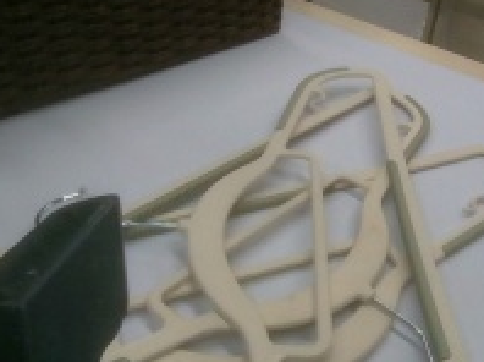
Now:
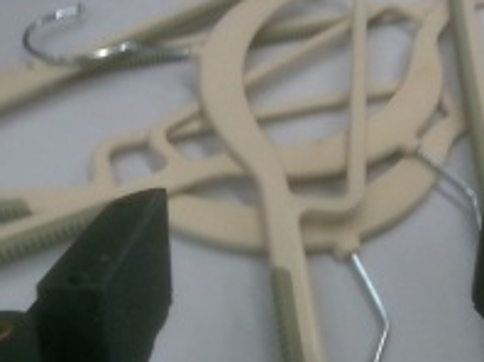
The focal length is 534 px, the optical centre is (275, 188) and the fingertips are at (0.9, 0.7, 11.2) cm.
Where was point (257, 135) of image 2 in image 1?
[239, 293]
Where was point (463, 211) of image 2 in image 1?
[416, 348]
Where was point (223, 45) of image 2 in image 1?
[207, 215]
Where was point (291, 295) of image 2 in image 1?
out of view
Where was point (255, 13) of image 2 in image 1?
[231, 187]
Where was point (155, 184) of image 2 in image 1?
[155, 339]
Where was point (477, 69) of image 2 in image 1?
[416, 225]
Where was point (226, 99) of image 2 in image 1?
[210, 262]
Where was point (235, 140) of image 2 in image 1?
[221, 298]
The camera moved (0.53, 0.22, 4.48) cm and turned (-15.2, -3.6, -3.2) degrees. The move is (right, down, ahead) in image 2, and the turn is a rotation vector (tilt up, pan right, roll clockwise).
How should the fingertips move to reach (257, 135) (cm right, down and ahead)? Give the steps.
Same point in image 1: (239, 293)
Lens distortion: small, but the shift is too small to rely on once the turn is undone
Depth by eye ~ 20.9 cm
Right of the camera = (x - centre x) * depth / focal length = (257 - 275) * 20.9 / 534 = -0.7 cm
Down from the camera = (y - centre y) * depth / focal length = (135 - 188) * 20.9 / 534 = -2.1 cm
From the fingertips = (right, down, depth) - fingertips = (-0.7, -2.1, 20.9) - (0.9, 0.7, 11.2) = (-1.6, -2.8, 9.7) cm
Between the fingers? no
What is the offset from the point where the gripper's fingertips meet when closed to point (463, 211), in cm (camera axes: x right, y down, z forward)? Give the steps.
Same point in image 1: (416, 348)
Lens distortion: small
With the camera's turn undone = (416, 348) rotated by (15.2, 3.6, 3.2) degrees = (440, 212)
Shift in x = 440 - 463 = -23 px
Pixels from centre = 440 - 275 = 165 px
Depth = (focal length * move right - pixels from centre * move ahead) / shift = (534 * 0.53 - 165 * 4.48) / (-23) = (283.02 - 739.2) / (-23) = -456.18 / (-23) = 19.8 cm
Right of the camera = (x - centre x) * depth / focal length = (463 - 275) * 19.8 / 534 = 7.0 cm
Down from the camera = (y - centre y) * depth / focal length = (211 - 188) * 19.8 / 534 = 0.9 cm
From the fingertips = (right, down, depth) - fingertips = (7.0, 0.9, 19.8) - (0.9, 0.7, 11.2) = (6.1, 0.2, 8.6) cm
Between the fingers? no
